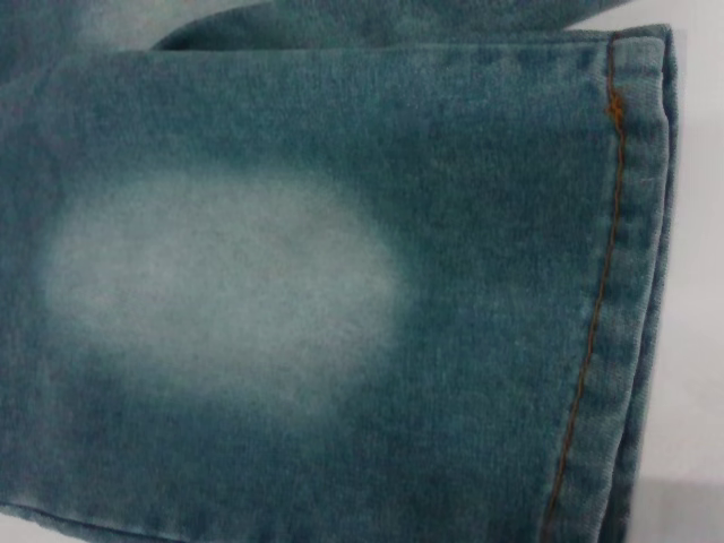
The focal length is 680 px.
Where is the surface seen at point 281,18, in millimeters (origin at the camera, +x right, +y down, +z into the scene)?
(-35, -101, 273)

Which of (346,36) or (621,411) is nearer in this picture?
(621,411)

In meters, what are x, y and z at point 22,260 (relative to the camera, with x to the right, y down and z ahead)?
(-0.167, -0.006, 0.333)

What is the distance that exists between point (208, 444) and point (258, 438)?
23 millimetres

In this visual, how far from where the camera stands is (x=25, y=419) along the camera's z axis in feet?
1.03

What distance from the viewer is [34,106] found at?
31.1cm

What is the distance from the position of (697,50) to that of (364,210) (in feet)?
0.39

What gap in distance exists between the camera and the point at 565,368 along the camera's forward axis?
0.21 meters

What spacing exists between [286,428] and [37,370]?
0.14 metres

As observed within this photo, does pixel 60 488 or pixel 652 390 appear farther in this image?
pixel 60 488

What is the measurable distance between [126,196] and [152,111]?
44 mm

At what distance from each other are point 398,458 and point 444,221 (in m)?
0.08

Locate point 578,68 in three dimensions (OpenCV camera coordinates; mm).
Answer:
(63, -62, 209)

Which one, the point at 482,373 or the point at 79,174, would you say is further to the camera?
the point at 79,174

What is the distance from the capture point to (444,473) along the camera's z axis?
0.724 ft

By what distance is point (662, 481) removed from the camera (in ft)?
0.64

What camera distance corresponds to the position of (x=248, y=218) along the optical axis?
0.898 feet

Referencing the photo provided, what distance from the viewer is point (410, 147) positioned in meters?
0.24

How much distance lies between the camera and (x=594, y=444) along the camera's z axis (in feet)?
0.66

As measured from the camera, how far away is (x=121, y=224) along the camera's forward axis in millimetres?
305
